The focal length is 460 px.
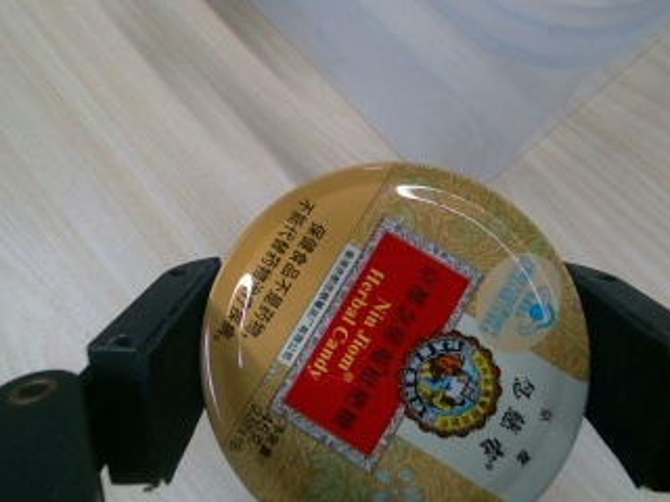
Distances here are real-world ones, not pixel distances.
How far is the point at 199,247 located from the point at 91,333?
0.05m

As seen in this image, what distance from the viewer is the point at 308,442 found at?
0.242ft

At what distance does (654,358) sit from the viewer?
0.07m

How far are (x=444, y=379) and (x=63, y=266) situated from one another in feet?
0.57

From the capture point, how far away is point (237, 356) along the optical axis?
0.08 meters

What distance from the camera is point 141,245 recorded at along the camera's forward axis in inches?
7.63

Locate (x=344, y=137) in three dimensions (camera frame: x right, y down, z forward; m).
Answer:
(0.004, -0.053, 0.212)

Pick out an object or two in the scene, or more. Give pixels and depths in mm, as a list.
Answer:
- round candy tin (396, 339): 76 mm

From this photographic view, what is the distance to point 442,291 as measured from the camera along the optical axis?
0.255 feet

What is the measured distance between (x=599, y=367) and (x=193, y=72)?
0.21 metres

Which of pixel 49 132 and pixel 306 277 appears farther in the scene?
pixel 49 132

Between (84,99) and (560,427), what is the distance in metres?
0.23

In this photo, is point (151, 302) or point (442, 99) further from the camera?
point (442, 99)

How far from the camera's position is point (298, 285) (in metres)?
0.08

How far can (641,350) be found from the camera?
0.07m

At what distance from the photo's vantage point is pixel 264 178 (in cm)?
20.4

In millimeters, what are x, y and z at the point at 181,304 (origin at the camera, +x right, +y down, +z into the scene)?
(-26, 9, 77)

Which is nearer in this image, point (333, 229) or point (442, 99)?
point (333, 229)
